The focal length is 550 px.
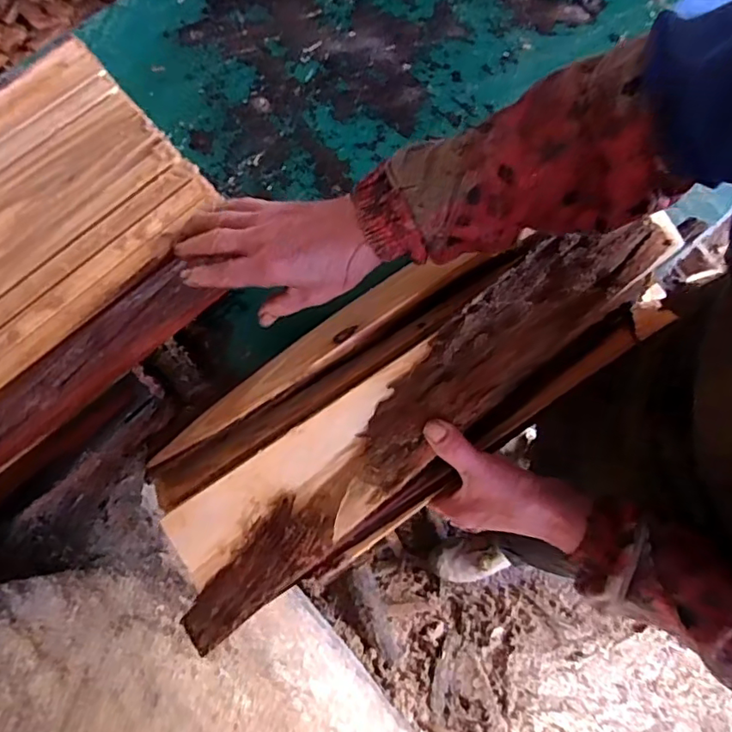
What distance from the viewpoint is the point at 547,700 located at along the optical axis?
1.24 meters

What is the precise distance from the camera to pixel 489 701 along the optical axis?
48.17 inches

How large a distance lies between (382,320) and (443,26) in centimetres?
39.7

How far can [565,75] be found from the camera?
1.231 ft

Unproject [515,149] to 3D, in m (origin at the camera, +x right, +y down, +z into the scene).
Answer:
(0.102, -0.147, 0.376)

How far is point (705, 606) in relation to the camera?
370 millimetres

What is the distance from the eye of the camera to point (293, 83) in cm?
64.5

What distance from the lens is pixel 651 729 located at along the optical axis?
3.951ft

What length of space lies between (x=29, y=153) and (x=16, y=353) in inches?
7.70

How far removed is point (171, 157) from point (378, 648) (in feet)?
3.58

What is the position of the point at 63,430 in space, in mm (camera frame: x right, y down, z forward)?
(-275, 58, 504)

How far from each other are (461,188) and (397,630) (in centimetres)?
111.2

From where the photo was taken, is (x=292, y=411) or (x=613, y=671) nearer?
(x=292, y=411)

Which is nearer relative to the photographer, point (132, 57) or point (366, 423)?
point (366, 423)

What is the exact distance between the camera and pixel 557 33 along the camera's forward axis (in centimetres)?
65.1

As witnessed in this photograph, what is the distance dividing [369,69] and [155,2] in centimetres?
28.4

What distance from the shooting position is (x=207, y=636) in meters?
0.42

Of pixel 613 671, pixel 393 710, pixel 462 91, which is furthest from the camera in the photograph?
pixel 613 671

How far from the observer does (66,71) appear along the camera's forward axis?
0.54m

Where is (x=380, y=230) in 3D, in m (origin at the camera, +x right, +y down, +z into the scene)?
(0.010, -0.098, 0.404)

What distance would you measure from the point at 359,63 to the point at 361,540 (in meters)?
0.53

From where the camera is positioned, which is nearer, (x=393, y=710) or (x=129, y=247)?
(x=129, y=247)

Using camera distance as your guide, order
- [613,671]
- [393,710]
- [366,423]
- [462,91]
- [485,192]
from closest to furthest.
[485,192]
[366,423]
[462,91]
[393,710]
[613,671]
